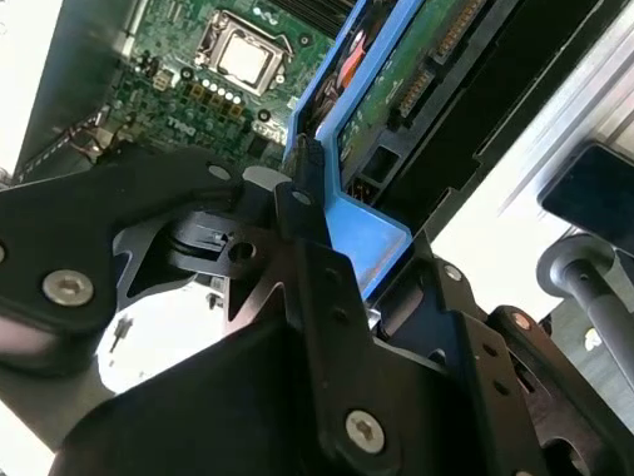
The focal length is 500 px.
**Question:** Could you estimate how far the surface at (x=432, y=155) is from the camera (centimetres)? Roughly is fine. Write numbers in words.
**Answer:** Thirteen centimetres

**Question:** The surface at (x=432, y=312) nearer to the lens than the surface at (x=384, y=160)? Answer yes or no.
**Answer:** Yes

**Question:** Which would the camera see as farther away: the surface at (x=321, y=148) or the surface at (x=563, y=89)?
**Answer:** The surface at (x=563, y=89)

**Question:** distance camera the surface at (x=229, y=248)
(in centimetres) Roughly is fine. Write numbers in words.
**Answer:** Eleven centimetres

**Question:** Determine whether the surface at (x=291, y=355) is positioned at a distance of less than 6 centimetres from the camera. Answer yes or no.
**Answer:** No

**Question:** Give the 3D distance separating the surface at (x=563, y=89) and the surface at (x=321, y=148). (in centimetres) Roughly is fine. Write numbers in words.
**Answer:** Thirty-seven centimetres

